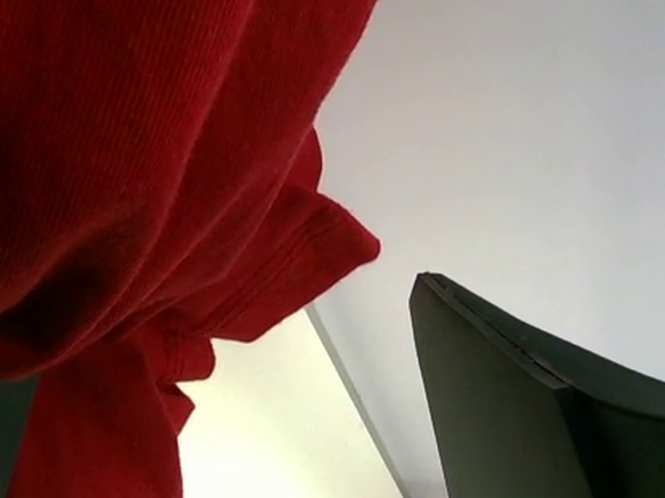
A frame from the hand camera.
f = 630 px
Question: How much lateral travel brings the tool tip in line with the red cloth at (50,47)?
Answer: 0.6 in to the left

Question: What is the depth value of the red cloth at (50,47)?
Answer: 2.5 in

